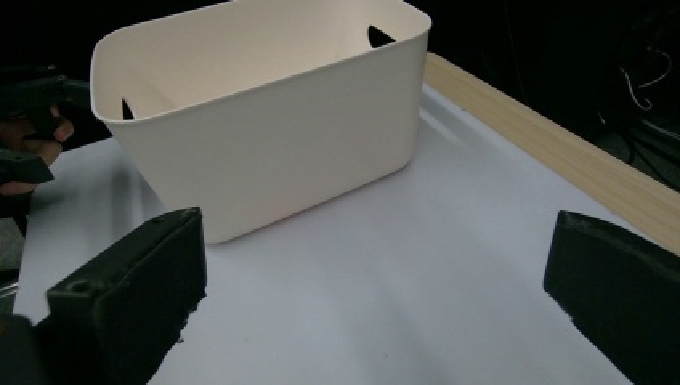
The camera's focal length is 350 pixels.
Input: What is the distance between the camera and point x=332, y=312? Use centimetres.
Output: It's about 26.9 centimetres away.
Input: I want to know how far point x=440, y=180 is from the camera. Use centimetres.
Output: Somewhere near 35.5 centimetres.
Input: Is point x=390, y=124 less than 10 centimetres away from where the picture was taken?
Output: no
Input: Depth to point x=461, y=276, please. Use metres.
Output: I'd say 0.280 metres.
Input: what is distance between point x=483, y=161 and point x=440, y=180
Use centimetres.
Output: Best guess: 5.7 centimetres.
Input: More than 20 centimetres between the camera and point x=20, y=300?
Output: yes
